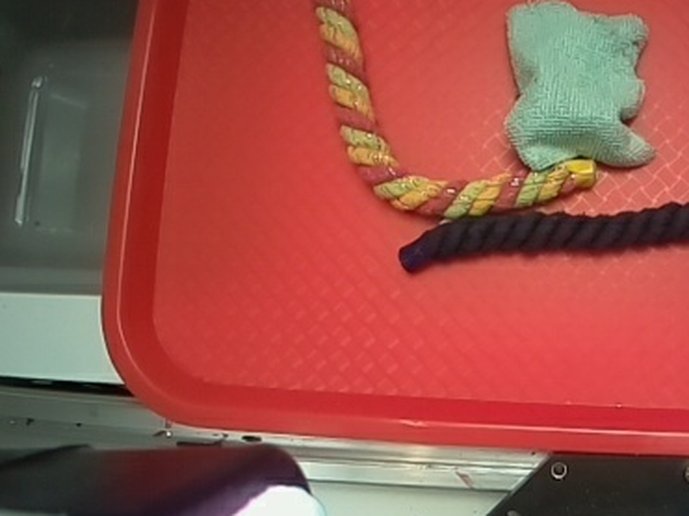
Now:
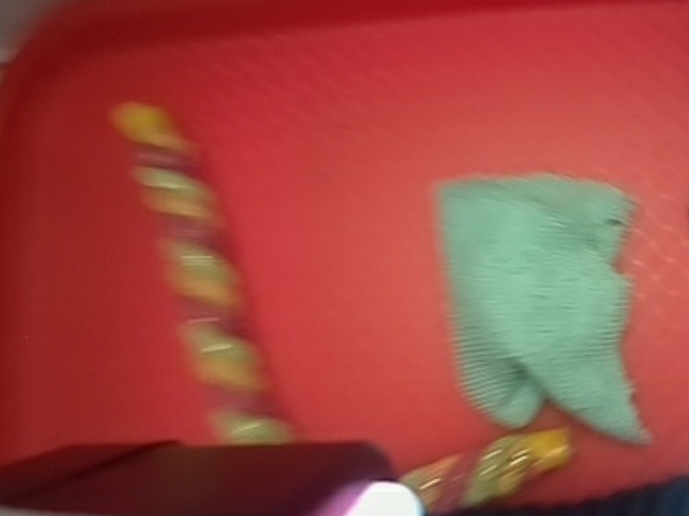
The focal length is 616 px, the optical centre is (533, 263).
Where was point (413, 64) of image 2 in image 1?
out of view
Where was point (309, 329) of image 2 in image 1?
[408, 85]
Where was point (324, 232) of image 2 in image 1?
[426, 19]
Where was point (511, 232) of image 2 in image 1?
[568, 20]
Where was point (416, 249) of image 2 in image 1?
[494, 36]
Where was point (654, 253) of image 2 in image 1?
[668, 55]
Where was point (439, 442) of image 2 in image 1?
[497, 172]
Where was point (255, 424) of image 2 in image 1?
[366, 138]
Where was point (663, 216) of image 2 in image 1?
[677, 30]
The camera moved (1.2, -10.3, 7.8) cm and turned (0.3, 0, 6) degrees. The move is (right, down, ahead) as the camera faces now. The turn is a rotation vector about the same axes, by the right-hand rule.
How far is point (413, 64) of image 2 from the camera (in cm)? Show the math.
In image 1: out of view, so can't triangulate
Depth by eye ≈ 23.4 cm
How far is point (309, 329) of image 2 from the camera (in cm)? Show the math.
In image 1: (408, 85)
Lens distortion: small
Without the rotation = (408, 85) rotated by (-0.3, 0, -6) degrees = (390, 102)
Disparity in y = 102 - 329 = -227 px
Pixels from centre = 102 - 263 = -161 px
Depth = (focal length * move down - pixels from centre * move ahead) / disparity = (616 * (-10.3) - (-161) * 7.8) / (-227) = (-6344.8 - (-1255.8)) / (-227) = -5089 / (-227) = 22.4 cm
